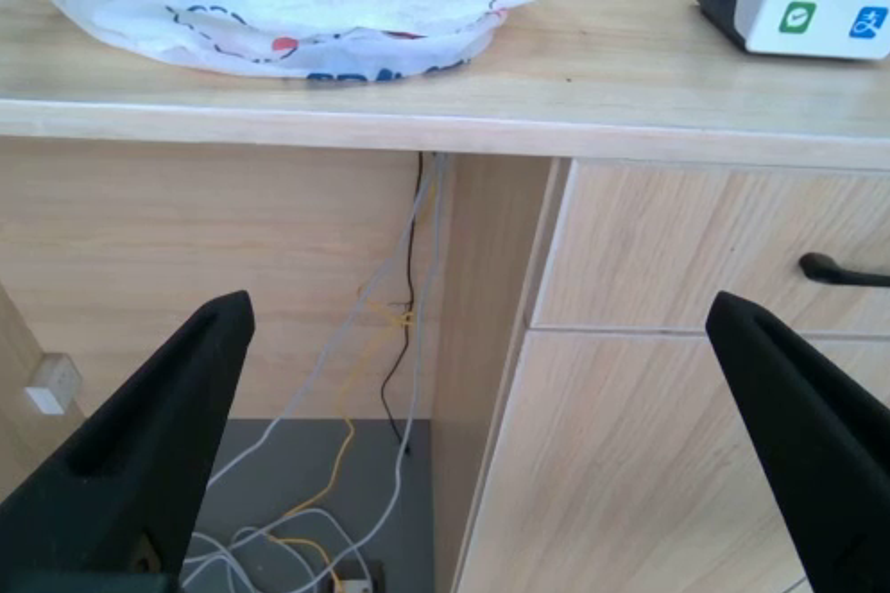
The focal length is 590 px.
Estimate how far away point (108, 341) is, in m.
1.07
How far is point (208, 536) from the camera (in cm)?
108.5
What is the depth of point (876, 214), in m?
0.33
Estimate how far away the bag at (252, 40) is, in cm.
31.2
